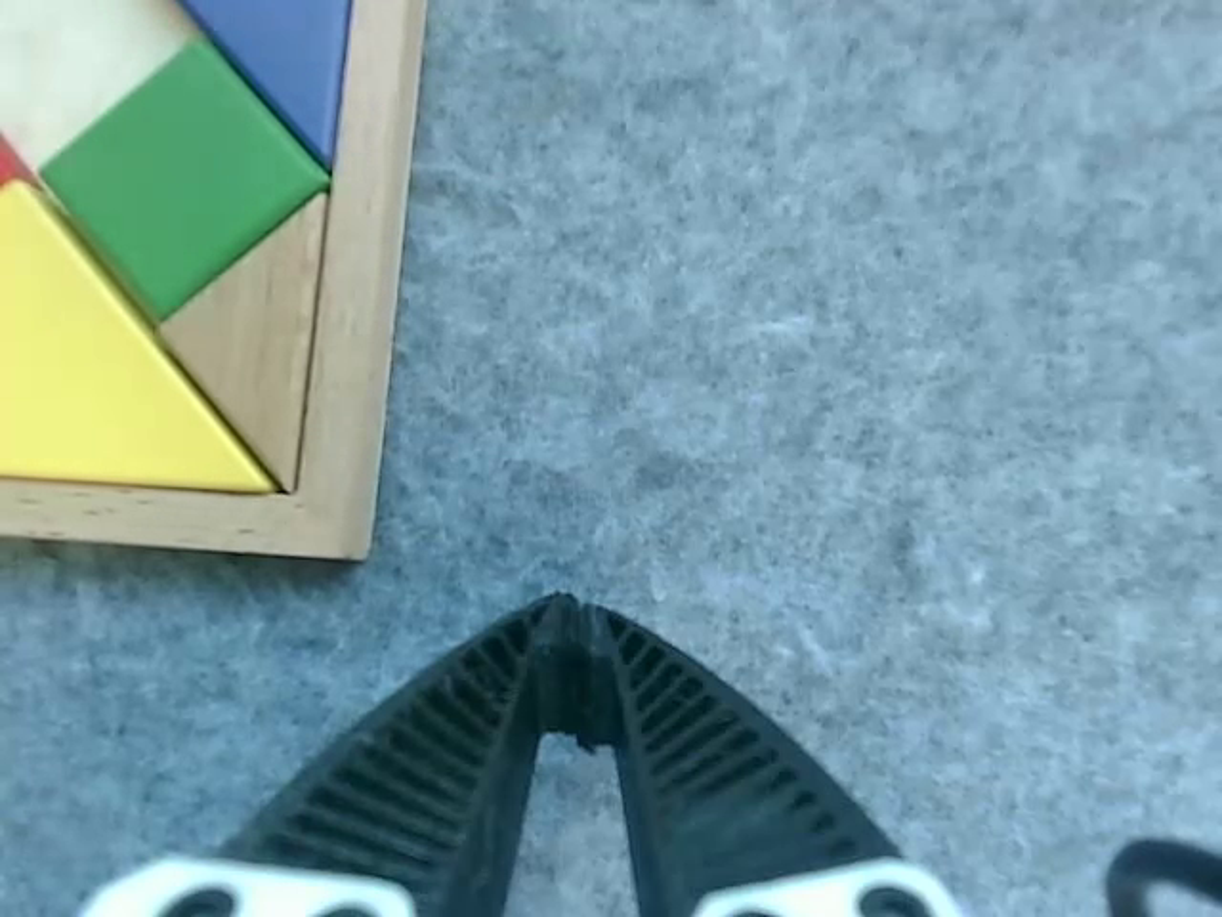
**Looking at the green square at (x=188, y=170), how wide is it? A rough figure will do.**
3 centimeters

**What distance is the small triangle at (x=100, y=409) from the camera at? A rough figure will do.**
13 centimeters

